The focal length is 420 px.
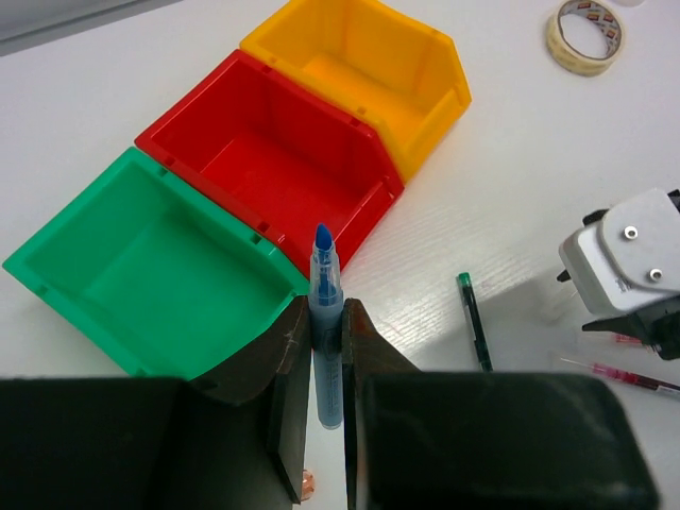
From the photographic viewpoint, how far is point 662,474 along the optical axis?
1.039ft

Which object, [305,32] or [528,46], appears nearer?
[305,32]

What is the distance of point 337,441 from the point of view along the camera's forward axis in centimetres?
31.4

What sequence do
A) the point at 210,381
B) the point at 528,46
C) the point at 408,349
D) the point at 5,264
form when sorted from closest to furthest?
the point at 210,381 → the point at 5,264 → the point at 408,349 → the point at 528,46

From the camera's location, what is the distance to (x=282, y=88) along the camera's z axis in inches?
12.95

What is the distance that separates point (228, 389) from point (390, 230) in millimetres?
315

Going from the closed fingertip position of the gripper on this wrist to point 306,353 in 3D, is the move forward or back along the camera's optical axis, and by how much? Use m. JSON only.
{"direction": "back", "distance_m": 0.025}

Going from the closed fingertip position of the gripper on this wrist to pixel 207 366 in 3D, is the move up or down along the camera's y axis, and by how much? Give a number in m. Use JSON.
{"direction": "down", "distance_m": 0.067}

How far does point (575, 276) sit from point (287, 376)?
0.513ft

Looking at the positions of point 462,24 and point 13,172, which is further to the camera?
point 462,24

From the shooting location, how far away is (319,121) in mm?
333

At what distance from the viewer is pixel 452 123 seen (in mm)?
385

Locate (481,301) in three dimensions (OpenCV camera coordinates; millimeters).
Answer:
(119, 35, 356)

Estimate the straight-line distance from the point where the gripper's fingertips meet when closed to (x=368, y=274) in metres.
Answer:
0.212

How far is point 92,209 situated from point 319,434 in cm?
23.3

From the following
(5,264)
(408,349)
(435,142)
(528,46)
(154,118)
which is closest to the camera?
(5,264)

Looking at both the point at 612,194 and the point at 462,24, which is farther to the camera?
the point at 462,24

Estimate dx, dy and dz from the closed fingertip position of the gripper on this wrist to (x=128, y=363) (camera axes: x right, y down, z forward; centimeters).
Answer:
(-12.7, 4.7, 10.4)

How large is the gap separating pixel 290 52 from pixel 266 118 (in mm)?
73

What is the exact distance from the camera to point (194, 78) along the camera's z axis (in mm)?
423

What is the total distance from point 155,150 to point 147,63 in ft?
0.633

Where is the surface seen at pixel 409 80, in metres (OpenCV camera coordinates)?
(0.064, -0.174, 0.400)

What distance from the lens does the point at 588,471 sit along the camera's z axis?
0.098 ft

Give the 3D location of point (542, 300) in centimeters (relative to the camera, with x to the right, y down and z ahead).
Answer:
(17.3, 3.5, 35.9)

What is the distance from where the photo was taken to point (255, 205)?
372 millimetres

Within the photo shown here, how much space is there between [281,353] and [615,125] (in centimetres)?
47.4

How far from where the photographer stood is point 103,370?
1.061 ft
